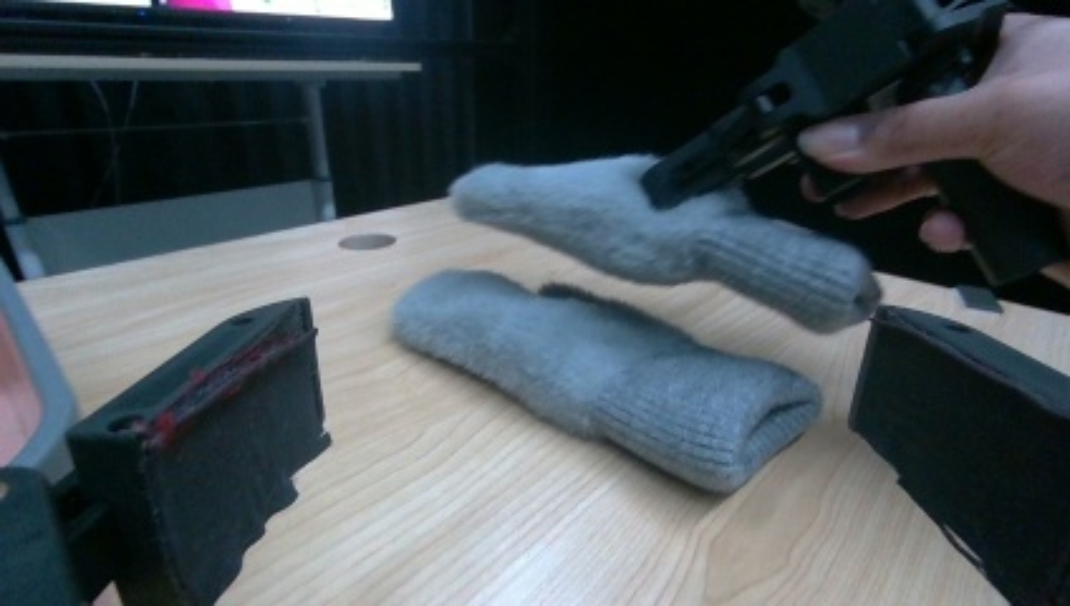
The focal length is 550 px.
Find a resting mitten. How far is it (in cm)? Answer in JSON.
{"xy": [697, 407], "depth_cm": 20.1}
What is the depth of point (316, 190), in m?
1.73
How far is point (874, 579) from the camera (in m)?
0.17
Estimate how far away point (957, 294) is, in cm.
39.4
